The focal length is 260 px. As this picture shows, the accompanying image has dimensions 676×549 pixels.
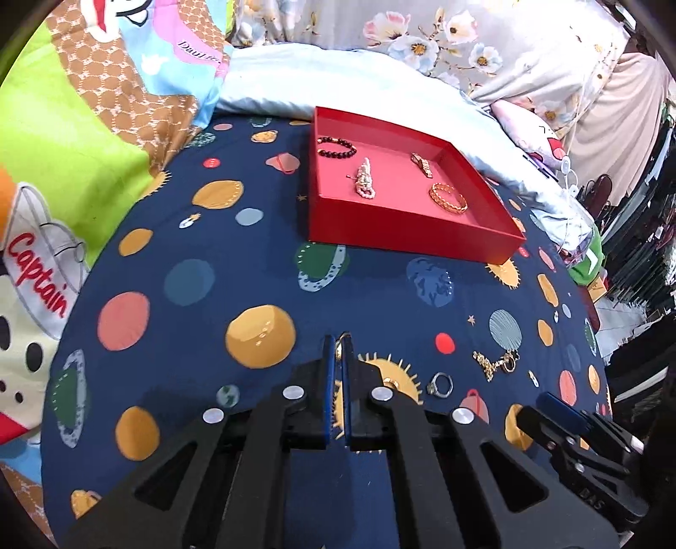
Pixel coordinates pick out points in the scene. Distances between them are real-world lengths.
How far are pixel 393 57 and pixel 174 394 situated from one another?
4.303 feet

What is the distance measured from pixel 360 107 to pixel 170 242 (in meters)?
0.393

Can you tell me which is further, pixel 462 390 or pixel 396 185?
pixel 396 185

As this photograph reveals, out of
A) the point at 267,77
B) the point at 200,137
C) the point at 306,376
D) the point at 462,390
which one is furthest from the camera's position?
the point at 267,77

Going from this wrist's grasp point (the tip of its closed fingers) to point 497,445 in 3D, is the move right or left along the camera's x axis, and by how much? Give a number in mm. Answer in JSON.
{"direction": "right", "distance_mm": 44}

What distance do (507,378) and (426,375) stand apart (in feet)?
0.310

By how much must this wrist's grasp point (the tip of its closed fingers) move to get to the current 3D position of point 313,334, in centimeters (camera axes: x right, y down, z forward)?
(-1.7, 0.7, 4.5)

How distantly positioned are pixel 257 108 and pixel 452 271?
1.250ft

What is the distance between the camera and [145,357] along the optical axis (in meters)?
0.131

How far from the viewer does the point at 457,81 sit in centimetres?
88.5

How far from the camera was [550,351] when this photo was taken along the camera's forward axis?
22.3 centimetres

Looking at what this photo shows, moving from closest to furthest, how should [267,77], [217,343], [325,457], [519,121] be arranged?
[325,457] < [217,343] < [267,77] < [519,121]

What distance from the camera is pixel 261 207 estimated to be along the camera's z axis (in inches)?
9.36

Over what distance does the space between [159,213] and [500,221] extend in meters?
0.387

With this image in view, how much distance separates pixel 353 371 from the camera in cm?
9.3

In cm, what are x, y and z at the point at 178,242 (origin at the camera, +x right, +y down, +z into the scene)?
(-13.6, -2.7, 19.0)

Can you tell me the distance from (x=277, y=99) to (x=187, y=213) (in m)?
0.268

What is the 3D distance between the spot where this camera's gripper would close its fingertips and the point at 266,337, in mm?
59

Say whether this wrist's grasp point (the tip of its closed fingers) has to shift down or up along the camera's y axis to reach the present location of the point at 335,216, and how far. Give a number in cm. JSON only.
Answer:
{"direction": "up", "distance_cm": 8.0}

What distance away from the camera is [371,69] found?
76.5cm

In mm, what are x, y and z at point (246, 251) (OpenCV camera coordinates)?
(-74, -19, 202)

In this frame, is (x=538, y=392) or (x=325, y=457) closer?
(x=325, y=457)

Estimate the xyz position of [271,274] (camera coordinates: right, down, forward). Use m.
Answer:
(-0.051, 0.000, 0.196)

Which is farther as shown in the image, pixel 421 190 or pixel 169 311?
pixel 421 190

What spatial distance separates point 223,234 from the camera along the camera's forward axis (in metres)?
0.207

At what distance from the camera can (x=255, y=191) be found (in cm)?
24.9

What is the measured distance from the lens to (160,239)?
18.7 centimetres
